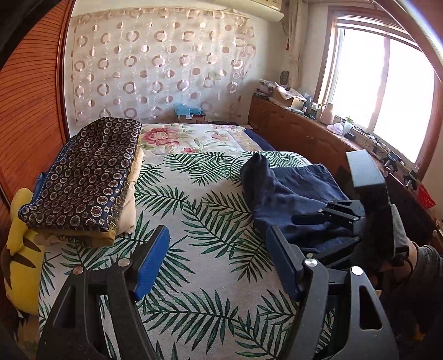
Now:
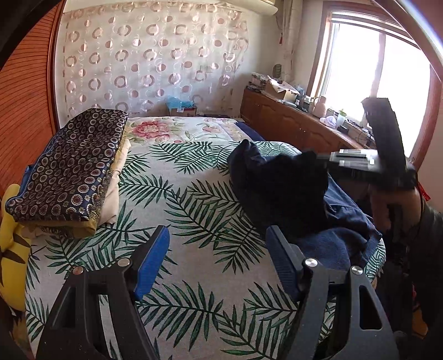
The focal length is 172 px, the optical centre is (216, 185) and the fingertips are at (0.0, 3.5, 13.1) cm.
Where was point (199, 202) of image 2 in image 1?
[214, 214]
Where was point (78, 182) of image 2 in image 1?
[96, 193]
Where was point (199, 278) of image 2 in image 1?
[216, 286]
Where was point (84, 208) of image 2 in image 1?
[104, 220]
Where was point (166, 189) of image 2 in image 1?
[182, 200]
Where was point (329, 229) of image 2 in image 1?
[336, 239]
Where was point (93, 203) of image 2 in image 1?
[112, 214]
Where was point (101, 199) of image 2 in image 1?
[119, 210]
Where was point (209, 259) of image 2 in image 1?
[225, 268]
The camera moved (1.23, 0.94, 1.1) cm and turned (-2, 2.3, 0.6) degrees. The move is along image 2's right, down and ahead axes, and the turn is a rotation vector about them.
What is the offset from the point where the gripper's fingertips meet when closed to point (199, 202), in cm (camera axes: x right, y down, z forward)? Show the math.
In image 1: (214, 214)
Lens distortion: small
With the camera's turn undone = (214, 214) rotated by (2, -2.3, -0.6) degrees = (207, 208)
Parallax in x = 207 - 199 = 8 px, too small to triangulate
Depth: about 25.5 cm
Right of the camera = (x - centre x) * depth / focal length = (199 - 216) * 25.5 / 172 = -2.5 cm
Down from the camera = (y - centre y) * depth / focal length = (202 - 185) * 25.5 / 172 = 2.5 cm
From the fingertips = (right, down, depth) - fingertips = (-2.5, 2.5, 25.5) - (0.0, 3.5, 13.1) = (-2.5, -1.0, 12.4) cm
Would closing now pinch that exact spot? no
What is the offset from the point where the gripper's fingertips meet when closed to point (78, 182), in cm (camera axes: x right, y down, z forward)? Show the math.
In image 1: (96, 193)
Lens distortion: too large to triangulate
Depth: about 16.1 cm
Right of the camera: about -17.1 cm
Down from the camera: about -0.4 cm
From the fingertips = (right, down, depth) - fingertips = (-17.1, -0.4, 16.1) - (0.0, 3.5, 13.1) = (-17.1, -3.9, 3.0) cm
Would closing now pinch that exact spot? no
